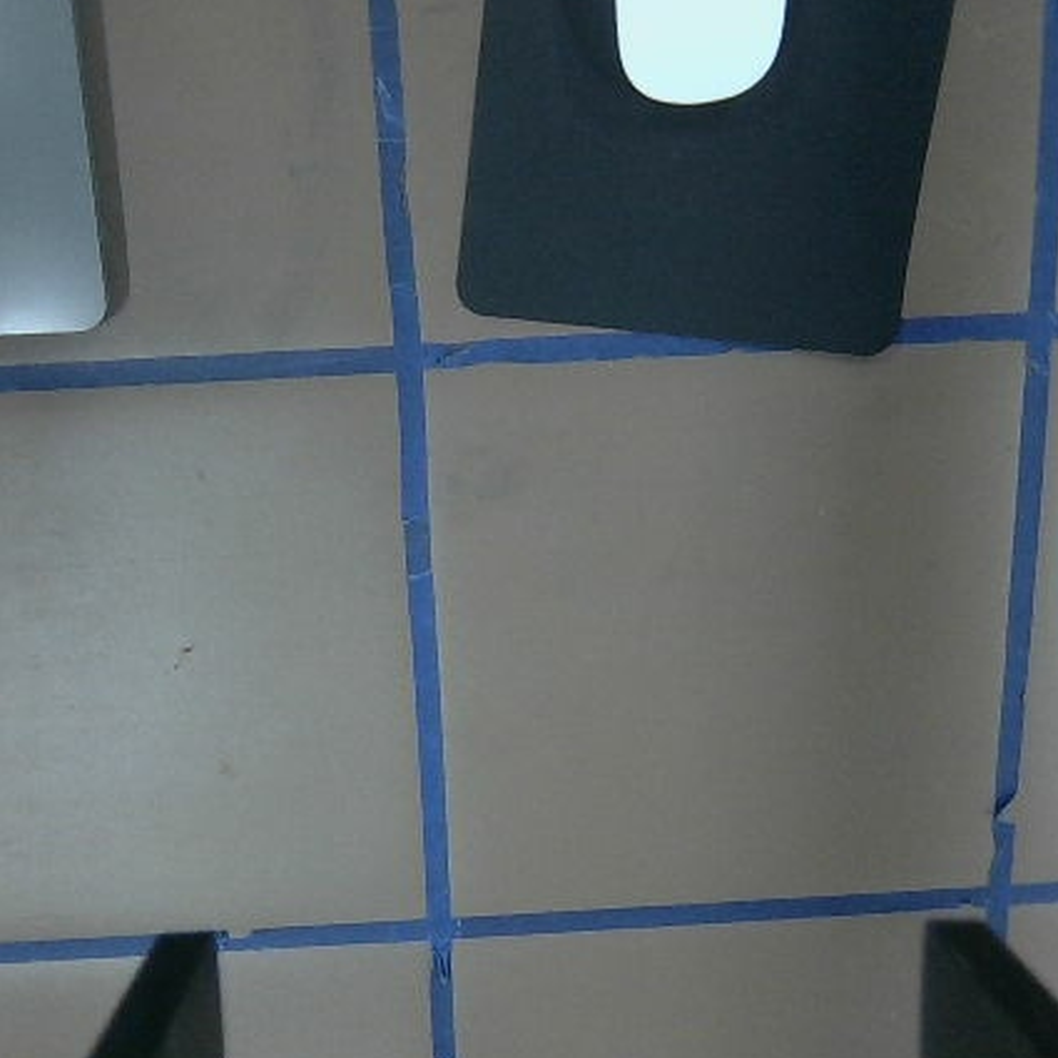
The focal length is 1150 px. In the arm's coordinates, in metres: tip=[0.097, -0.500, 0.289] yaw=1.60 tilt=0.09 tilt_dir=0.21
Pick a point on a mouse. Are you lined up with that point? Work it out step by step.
Mouse: pixel (703, 1)
Spot straight below the gripper: (499, 550)
Error right in the image ≈ 0.072 m
Error up in the image ≈ 0.197 m
Image right, in the arm's axes = (cos(yaw), sin(yaw)) = (cos(1.60), sin(1.60)) = (-0.029, 1.000)
Image up, in the arm's axes = (-sin(yaw), cos(yaw)) = (-1.000, -0.029)
Move = error right × image right + error up × image up = 0.072 × (-0.029, 1.000) + 0.197 × (-1.000, -0.029) = (-0.199, 0.066) m
New position = tip + move = (0.097, -0.500) + (-0.199, 0.066) = (-0.102, -0.434) m
Distance to move = √((-0.199)² + 0.066²) = 0.210 m
Lined up (within 0.02 m)? 0.210 ≥ 0.02, so no
